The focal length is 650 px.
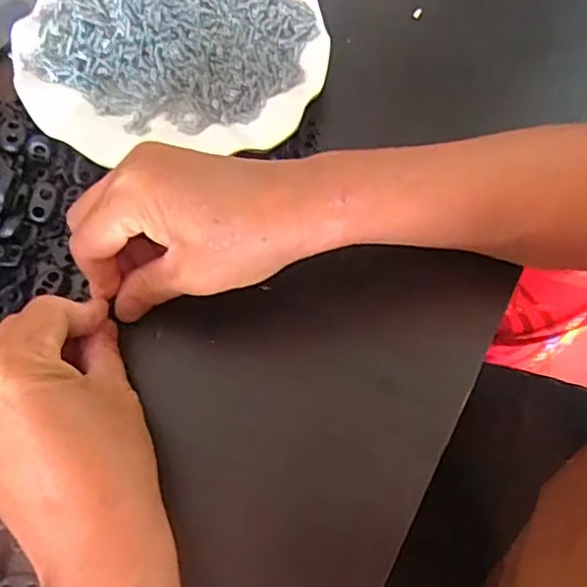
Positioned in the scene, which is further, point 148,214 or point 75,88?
point 75,88

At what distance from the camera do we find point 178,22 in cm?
40.1

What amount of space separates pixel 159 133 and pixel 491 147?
19.2 cm

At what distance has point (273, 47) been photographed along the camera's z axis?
1.294 feet

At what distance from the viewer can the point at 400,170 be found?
0.300 metres

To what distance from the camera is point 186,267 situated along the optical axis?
0.976ft

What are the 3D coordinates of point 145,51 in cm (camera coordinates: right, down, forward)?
(-9.1, -14.9, 40.0)

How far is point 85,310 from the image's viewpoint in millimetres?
296

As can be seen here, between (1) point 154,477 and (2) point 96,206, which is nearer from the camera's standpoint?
(1) point 154,477

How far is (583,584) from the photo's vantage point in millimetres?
298

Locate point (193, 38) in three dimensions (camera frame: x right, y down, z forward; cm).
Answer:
(-6.1, -15.7, 39.9)

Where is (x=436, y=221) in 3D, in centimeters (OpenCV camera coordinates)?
(6.7, -3.4, 30.2)

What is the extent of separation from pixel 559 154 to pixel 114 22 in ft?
0.899

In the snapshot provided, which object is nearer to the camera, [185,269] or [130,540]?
[130,540]

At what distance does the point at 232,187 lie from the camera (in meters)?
0.287

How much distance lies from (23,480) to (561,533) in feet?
0.890

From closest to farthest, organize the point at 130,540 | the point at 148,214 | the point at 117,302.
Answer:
the point at 130,540 < the point at 148,214 < the point at 117,302

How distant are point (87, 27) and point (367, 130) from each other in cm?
20.2

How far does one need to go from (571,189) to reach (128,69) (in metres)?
0.267

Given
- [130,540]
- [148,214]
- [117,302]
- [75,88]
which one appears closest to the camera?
[130,540]

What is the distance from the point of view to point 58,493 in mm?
239

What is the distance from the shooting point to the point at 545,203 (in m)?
0.304

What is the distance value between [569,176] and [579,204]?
0.014m
